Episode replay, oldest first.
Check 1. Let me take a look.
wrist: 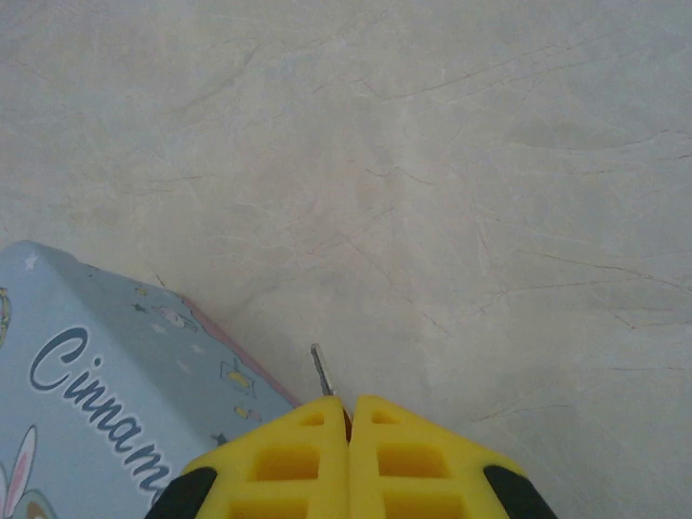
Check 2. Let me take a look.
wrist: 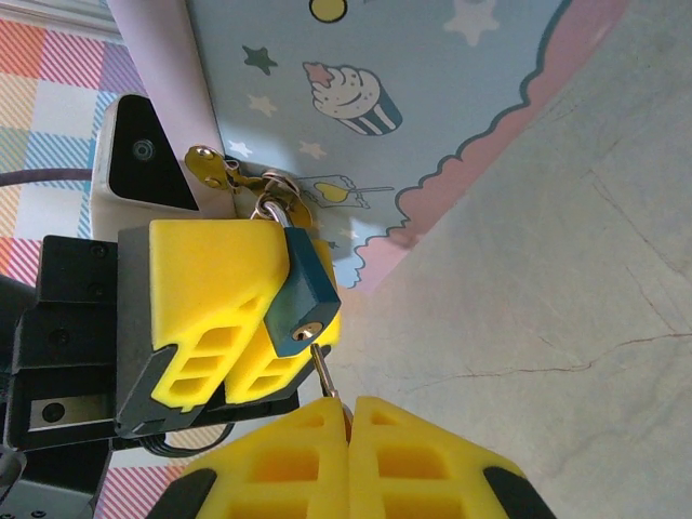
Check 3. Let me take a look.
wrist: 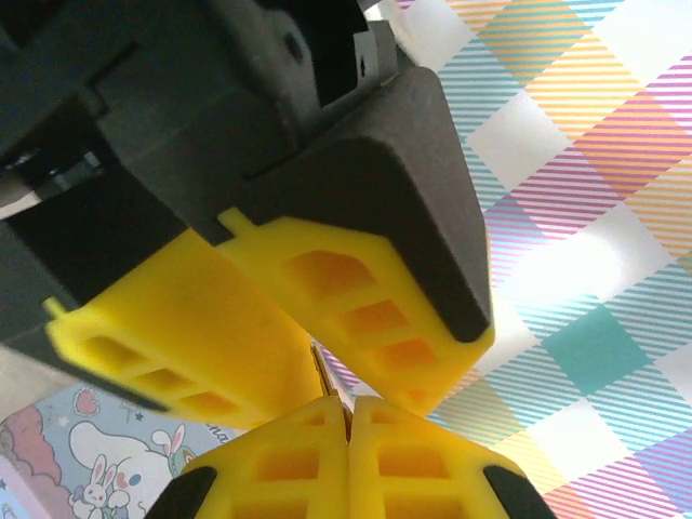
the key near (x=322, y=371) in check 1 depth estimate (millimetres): 167
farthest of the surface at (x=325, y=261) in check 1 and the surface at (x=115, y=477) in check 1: surface at (x=325, y=261) in check 1
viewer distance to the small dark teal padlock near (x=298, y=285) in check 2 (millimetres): 103
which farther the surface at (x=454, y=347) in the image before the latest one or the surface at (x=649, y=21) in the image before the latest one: surface at (x=454, y=347) in the image before the latest one
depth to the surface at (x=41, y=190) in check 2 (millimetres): 672
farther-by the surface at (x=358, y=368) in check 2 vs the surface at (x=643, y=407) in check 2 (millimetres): 212
